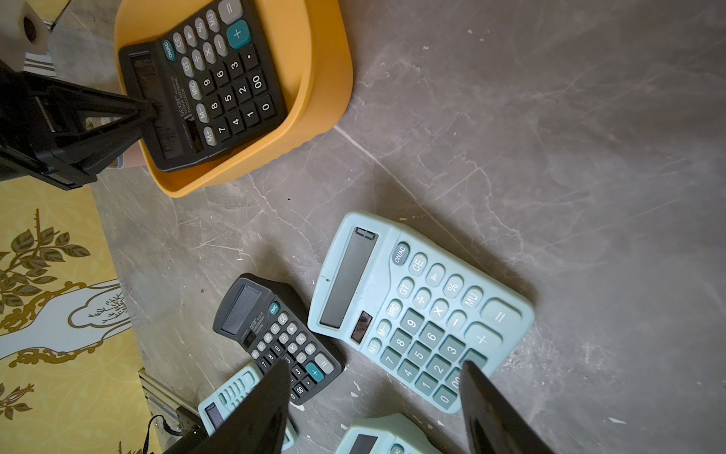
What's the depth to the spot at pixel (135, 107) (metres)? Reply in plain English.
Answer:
The distance from the camera to the spot at pixel (135, 107) is 0.249m.
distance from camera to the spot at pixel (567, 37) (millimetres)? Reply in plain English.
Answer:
The spot at pixel (567, 37) sits 144mm from the camera.
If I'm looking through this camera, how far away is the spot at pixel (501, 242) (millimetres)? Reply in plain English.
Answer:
The camera sees the spot at pixel (501, 242) at a depth of 181mm.
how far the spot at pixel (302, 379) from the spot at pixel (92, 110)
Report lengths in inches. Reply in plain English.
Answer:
A string stretched from the spot at pixel (302, 379) to the spot at pixel (92, 110) would measure 12.9in.
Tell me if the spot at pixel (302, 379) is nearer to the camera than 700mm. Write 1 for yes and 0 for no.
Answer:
1
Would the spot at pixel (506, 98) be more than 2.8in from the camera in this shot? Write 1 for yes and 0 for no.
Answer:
1
